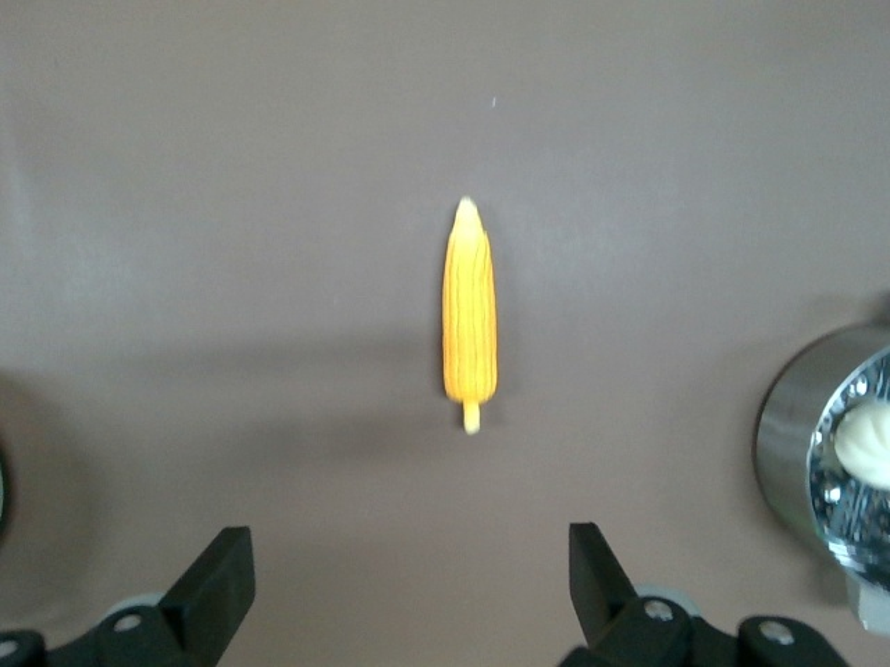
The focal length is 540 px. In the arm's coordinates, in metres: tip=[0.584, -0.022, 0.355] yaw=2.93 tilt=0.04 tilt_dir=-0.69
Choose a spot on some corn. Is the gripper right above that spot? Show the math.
Corn: pixel (467, 285)
Spot straight below the gripper: (444, 366)
Offset right in the image ~ 0.021 m
Offset up in the image ~ 0.072 m
Image right, in the arm's axes = (cos(yaw), sin(yaw)) = (cos(2.93), sin(2.93)) = (-0.978, 0.210)
Image up, in the arm's axes = (-sin(yaw), cos(yaw)) = (-0.210, -0.978)
Move = offset right * image right + offset up * image up = 0.021 * (-0.978, 0.210) + 0.072 * (-0.210, -0.978) = (-0.036, -0.066) m
New position = tip + move = (0.584, -0.022) + (-0.036, -0.066) = (0.548, -0.088) m
Length of the move = sqrt((-0.036)**2 + (-0.066)**2) = 0.075 m
Lined up (within 0.02 m)? 0.075 >= 0.02, so no
